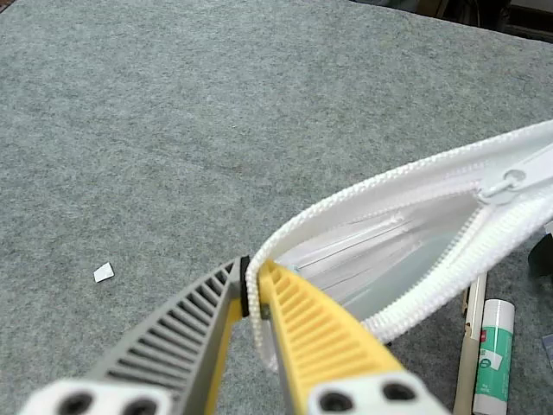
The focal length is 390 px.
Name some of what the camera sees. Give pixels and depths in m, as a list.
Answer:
- small white scrap (103, 273): 0.317 m

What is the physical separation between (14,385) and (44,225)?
4.95 inches

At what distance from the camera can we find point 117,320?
0.30 meters

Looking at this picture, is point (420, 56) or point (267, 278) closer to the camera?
point (267, 278)

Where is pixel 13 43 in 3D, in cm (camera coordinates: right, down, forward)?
(-28.7, -18.0, 44.1)

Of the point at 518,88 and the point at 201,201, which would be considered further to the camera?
the point at 518,88

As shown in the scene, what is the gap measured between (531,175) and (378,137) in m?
0.26

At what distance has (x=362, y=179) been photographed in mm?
362

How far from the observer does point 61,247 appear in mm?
327

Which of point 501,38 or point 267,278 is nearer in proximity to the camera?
point 267,278

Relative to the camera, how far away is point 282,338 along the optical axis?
9.9cm

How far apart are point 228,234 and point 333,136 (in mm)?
145

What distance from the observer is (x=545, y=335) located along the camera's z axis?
0.30 m

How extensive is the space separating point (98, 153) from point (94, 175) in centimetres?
2.4

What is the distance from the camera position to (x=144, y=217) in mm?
341

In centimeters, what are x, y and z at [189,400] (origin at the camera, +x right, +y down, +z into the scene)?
(-1.5, 3.8, 7.6)

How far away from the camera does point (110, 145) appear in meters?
0.38

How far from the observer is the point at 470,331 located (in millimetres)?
291
